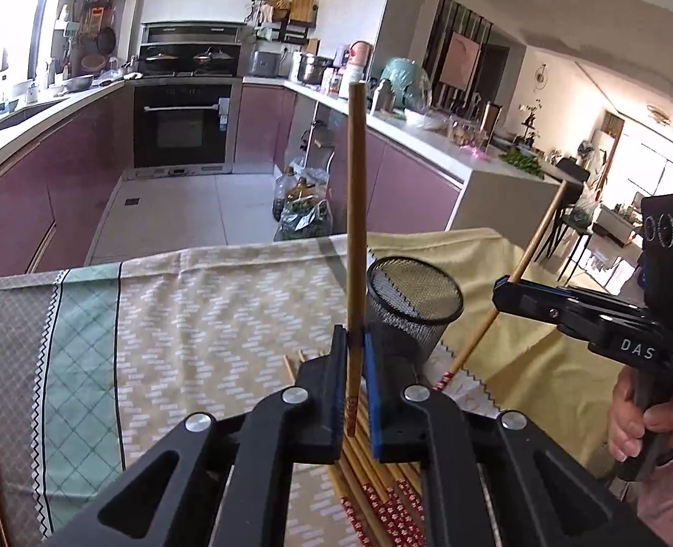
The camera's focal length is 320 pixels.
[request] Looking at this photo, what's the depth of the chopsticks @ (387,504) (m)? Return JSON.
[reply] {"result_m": 0.19}
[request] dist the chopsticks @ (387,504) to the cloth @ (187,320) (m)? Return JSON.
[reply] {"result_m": 0.25}
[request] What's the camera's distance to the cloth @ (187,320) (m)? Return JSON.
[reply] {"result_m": 0.30}
